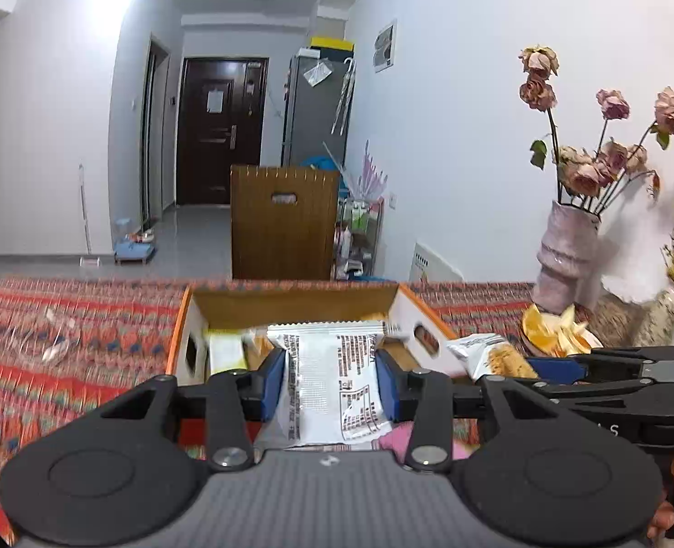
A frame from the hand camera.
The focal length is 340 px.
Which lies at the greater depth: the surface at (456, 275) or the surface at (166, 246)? The surface at (166, 246).
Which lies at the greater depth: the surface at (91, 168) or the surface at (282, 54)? The surface at (282, 54).
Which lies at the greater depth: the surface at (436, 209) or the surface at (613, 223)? The surface at (436, 209).
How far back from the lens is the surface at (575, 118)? 0.67 meters.
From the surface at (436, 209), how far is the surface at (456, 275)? 0.35 meters.
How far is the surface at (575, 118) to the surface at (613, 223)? 0.31 meters.
